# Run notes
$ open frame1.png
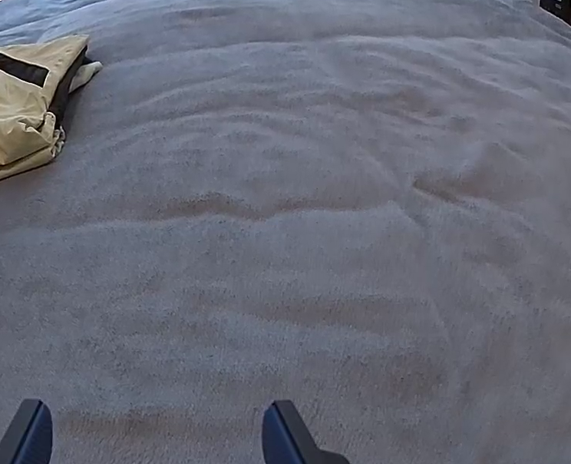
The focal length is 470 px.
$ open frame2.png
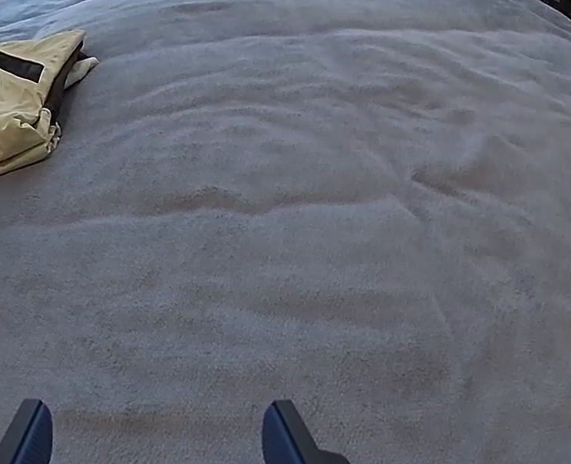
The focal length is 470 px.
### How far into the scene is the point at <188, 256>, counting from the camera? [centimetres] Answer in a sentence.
The distance from the camera to the point at <188, 256> is 34.9 cm.

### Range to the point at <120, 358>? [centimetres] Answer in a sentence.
The point at <120, 358> lies at roughly 28.4 cm from the camera.

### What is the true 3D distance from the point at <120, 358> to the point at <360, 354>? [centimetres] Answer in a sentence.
Going straight from the point at <120, 358> to the point at <360, 354> covers 15.4 cm.

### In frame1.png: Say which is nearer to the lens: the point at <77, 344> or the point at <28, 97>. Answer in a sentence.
Between the point at <77, 344> and the point at <28, 97>, the lens is nearest to the point at <77, 344>.

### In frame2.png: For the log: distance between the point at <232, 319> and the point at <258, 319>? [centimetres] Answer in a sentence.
A string stretched from the point at <232, 319> to the point at <258, 319> would measure 1.7 cm.

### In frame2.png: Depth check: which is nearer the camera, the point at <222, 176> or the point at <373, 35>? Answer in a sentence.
From the camera's viewpoint, the closer of the point at <222, 176> and the point at <373, 35> is the point at <222, 176>.

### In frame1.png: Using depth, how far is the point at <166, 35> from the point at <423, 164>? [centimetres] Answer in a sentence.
Measured in 3D, the distance from the point at <166, 35> to the point at <423, 164> is 45.7 cm.

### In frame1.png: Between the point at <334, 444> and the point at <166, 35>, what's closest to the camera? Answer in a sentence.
Looking at the point at <334, 444> and the point at <166, 35>, what sits nearer the lens is the point at <334, 444>.

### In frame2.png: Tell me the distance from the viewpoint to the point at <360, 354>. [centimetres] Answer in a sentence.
The camera sees the point at <360, 354> at a depth of 28.4 cm.

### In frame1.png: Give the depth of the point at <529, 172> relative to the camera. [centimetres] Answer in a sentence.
The distance between the lens and the point at <529, 172> is 42.7 cm.

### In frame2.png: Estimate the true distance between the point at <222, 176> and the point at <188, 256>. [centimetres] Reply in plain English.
Straight-line distance, the point at <222, 176> to the point at <188, 256>: 9.9 cm.

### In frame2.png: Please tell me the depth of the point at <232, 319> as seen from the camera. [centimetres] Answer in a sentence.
The distance between the lens and the point at <232, 319> is 30.7 cm.

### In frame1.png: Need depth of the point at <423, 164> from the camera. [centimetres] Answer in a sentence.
The point at <423, 164> has a depth from the camera of 43.6 cm.

